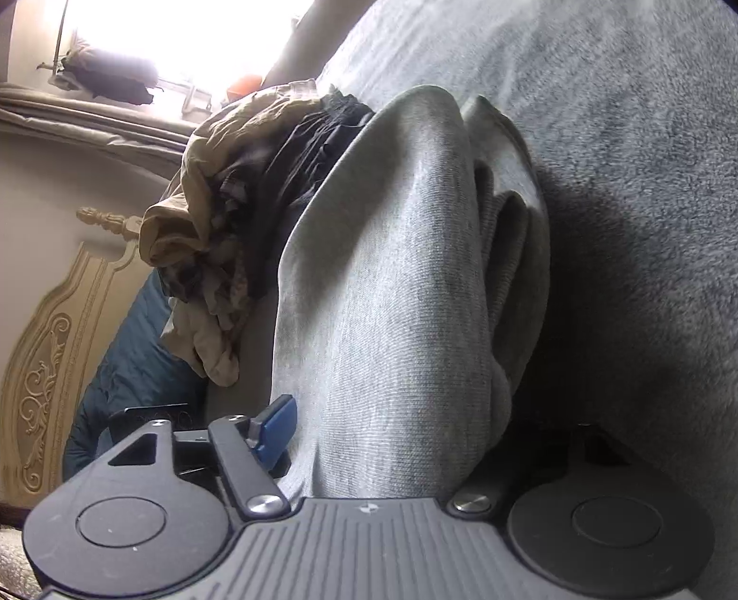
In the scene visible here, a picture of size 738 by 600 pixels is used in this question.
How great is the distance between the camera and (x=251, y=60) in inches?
73.24

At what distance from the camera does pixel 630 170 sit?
0.364 ft

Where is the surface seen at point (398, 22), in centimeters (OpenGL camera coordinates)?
(4.5, 43.6, -42.6)

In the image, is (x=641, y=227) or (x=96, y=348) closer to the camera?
(x=641, y=227)

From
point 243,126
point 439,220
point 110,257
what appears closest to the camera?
point 439,220

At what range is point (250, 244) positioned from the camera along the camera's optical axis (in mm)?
448

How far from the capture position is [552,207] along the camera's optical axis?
146 millimetres

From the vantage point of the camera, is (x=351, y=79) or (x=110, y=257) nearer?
(x=351, y=79)

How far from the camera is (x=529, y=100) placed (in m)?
0.17

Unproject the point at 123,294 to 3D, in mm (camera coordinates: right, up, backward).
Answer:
(-1079, 36, -1286)

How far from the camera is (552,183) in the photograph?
14.8cm

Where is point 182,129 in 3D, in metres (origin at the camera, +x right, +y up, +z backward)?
(-0.962, 0.892, -1.498)

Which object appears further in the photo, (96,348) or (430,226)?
(96,348)

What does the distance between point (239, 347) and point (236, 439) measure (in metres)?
0.59

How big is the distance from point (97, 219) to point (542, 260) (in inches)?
73.21

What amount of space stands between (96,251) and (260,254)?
1.44m

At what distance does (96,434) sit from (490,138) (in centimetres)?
126.4

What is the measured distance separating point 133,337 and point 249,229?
677mm

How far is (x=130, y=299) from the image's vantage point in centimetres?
129.9

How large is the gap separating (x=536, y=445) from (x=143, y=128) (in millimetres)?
1997

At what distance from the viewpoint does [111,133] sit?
1.32 m

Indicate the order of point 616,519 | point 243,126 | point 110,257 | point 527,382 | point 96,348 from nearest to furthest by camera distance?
1. point 616,519
2. point 527,382
3. point 243,126
4. point 96,348
5. point 110,257

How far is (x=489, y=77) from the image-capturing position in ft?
0.67
